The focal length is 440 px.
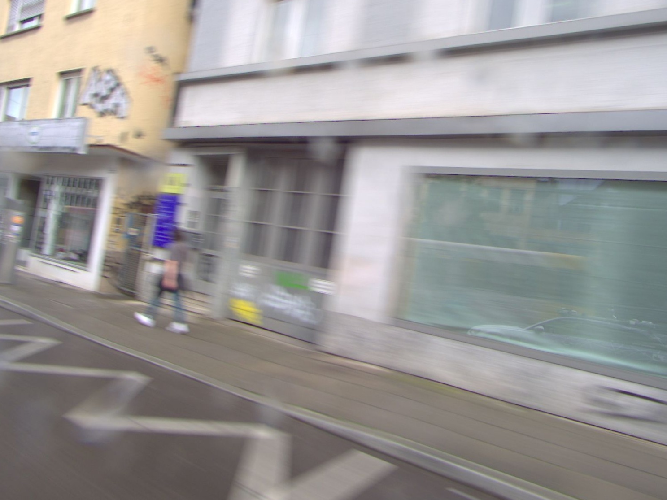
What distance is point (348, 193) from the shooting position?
677 cm

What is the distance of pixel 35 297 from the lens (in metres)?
8.92

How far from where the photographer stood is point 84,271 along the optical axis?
1108 centimetres

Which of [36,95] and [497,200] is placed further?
[36,95]

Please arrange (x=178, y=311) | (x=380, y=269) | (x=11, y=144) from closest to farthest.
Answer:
(x=380, y=269) < (x=178, y=311) < (x=11, y=144)

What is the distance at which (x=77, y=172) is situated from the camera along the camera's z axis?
11.8 meters

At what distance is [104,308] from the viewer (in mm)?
8632

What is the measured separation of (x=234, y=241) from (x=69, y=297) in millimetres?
4113

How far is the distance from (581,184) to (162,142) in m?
9.90

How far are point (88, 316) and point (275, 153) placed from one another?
13.6 ft

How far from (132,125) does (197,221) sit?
10.9ft

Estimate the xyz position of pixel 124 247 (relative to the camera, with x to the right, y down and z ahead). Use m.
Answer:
(-5.02, -0.05, 11.12)

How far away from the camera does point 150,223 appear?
10.0 m

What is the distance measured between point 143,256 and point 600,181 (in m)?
8.85

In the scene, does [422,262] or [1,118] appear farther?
[1,118]

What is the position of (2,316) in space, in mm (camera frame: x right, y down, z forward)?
(-5352, 1047, 7599)

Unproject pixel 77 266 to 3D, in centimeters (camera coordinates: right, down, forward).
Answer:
(-621, 40, 1132)

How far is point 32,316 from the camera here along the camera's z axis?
7.46 metres

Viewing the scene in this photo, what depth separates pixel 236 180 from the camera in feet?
27.6

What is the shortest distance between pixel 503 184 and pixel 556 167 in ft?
2.15

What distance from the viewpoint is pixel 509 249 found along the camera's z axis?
5.37m

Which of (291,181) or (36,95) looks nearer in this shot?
(291,181)

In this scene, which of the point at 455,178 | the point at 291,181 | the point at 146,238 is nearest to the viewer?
the point at 455,178
